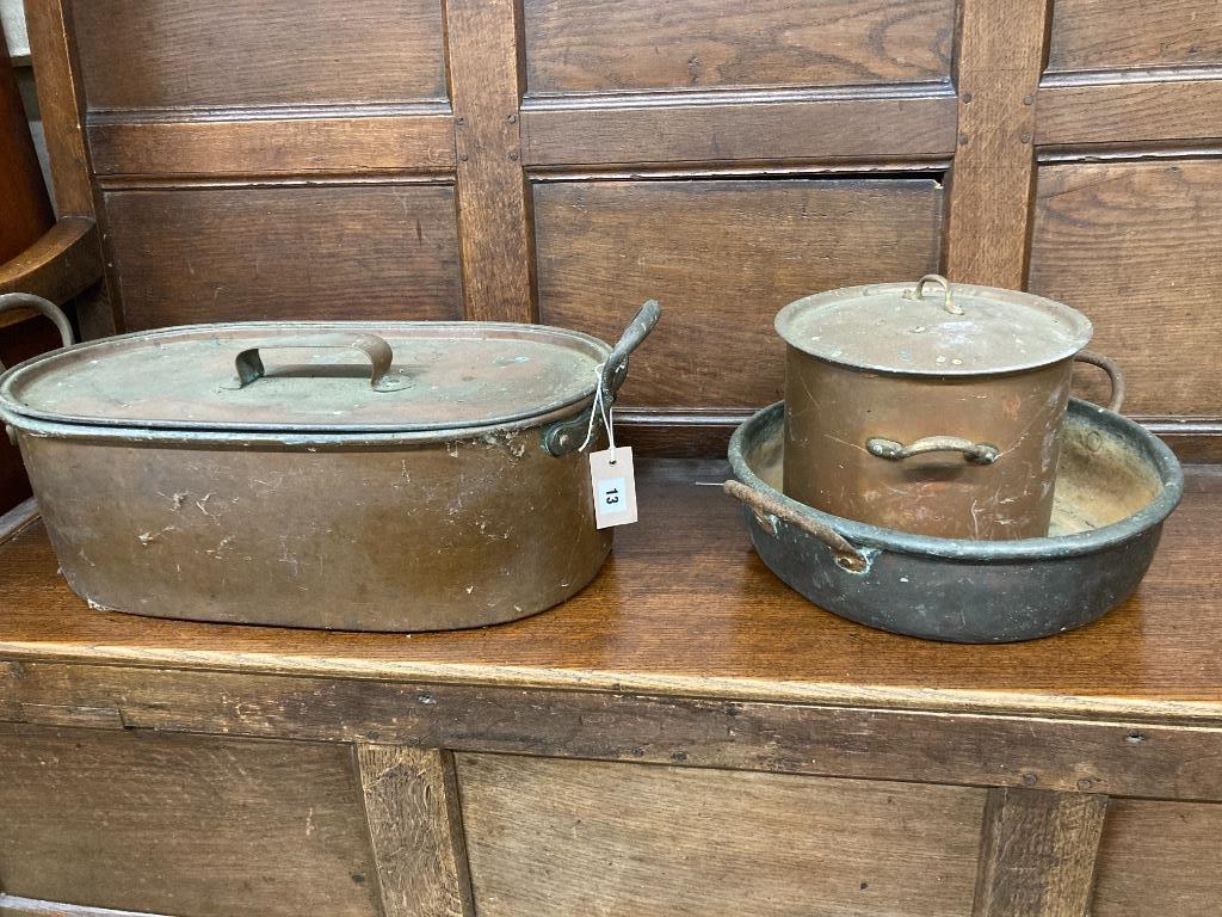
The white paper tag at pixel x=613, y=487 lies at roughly 1.240 m from the camera.
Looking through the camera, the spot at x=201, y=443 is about 1.166 m away.
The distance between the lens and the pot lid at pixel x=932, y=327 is 1.193 m.
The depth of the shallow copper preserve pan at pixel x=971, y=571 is 1.136 m.
